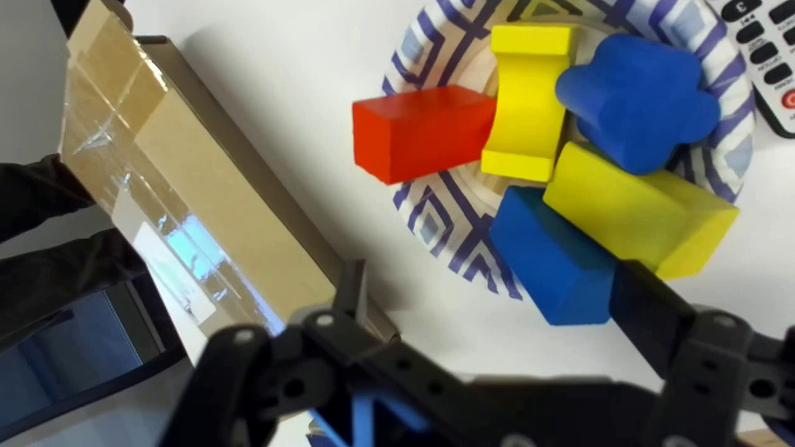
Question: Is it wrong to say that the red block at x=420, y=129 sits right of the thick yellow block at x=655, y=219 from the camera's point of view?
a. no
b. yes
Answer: b

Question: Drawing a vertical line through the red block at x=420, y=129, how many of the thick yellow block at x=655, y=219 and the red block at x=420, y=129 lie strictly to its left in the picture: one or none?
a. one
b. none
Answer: b

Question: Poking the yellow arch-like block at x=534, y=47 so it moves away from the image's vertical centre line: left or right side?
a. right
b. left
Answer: b

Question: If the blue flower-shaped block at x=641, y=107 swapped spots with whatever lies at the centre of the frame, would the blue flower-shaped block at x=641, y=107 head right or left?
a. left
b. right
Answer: a

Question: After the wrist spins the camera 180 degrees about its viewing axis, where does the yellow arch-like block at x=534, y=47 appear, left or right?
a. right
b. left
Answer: b

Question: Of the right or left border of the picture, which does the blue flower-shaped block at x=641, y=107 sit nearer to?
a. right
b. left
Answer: a

